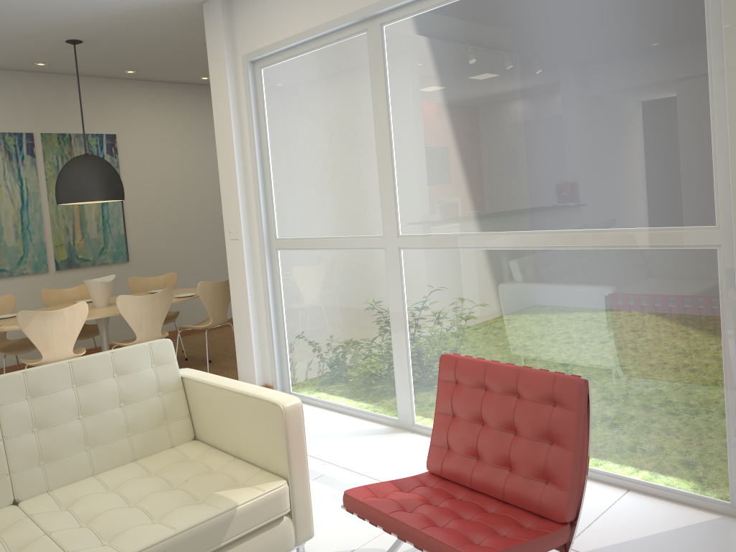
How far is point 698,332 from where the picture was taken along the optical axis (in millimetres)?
2841

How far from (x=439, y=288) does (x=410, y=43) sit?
1485 mm

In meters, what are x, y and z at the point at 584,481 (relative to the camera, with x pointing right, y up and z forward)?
(0.77, -0.73, 2.33)

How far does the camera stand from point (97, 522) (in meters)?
2.34

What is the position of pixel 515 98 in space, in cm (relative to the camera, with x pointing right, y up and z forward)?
(78, 93, 330)

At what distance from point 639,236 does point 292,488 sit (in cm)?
190

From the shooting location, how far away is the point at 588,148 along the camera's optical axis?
10.1ft

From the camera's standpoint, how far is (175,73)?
24.2 feet

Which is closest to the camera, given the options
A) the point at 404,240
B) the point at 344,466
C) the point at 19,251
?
the point at 344,466

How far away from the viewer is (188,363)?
664cm

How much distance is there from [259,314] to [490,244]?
229 centimetres

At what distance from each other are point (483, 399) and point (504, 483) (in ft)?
1.06

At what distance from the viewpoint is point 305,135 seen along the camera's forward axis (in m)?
4.54

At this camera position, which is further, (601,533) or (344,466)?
(344,466)

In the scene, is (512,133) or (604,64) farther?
(512,133)

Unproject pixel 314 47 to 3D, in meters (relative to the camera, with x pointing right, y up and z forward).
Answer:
(-0.37, 1.58, 4.33)

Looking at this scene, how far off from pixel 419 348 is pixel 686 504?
167 cm

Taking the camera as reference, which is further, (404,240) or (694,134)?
(404,240)

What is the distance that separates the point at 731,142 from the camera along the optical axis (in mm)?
2569

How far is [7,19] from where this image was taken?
4992 mm

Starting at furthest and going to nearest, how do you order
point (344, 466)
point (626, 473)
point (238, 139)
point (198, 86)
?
1. point (198, 86)
2. point (238, 139)
3. point (344, 466)
4. point (626, 473)

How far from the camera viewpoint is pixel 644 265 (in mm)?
2963

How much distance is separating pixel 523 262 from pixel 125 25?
162 inches
